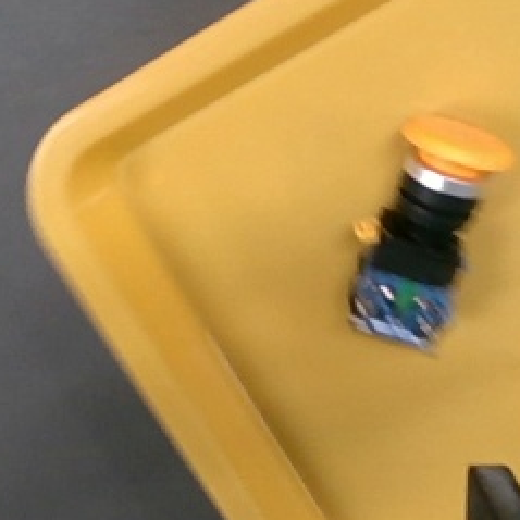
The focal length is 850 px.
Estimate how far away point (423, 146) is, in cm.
28.2
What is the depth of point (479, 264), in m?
0.32
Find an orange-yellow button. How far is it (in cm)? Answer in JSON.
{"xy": [462, 151], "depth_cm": 27.7}
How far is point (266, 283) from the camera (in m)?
0.34
